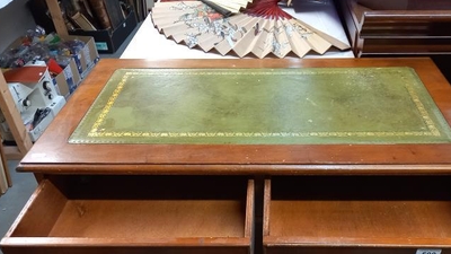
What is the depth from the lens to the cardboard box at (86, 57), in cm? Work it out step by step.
Edge pixels: (72, 35), (83, 79)
Real size across the line of sight ≈ 26.2 cm
Size in pixels = √((83 − 72)² + (79 − 35)²) = 45 px
Focal length ≈ 420 px
Depth = focal length × real size ÷ size in pixels = 420 × 26.2 ÷ 45 = 244.5 cm
